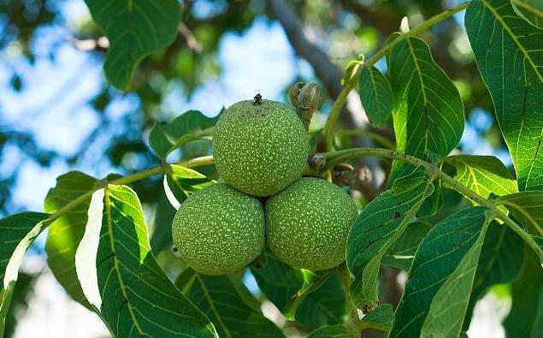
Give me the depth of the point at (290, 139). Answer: 50.4 cm
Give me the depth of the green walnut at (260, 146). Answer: 49.8 cm
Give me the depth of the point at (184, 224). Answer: 49.5 cm
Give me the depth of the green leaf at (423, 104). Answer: 55.9 cm
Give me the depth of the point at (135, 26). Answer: 63.3 cm
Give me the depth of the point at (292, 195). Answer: 50.9 cm
